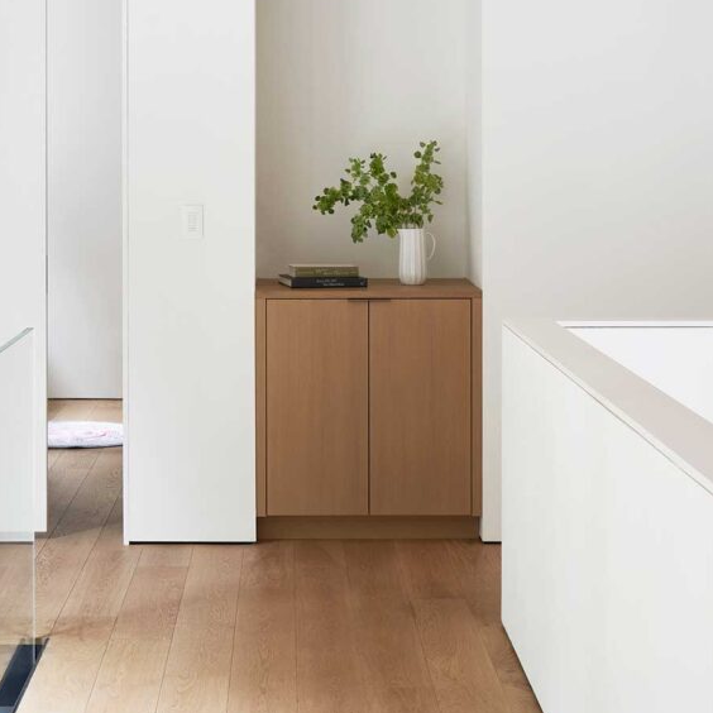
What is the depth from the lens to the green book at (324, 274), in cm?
459.4
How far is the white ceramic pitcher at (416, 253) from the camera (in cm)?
464.8
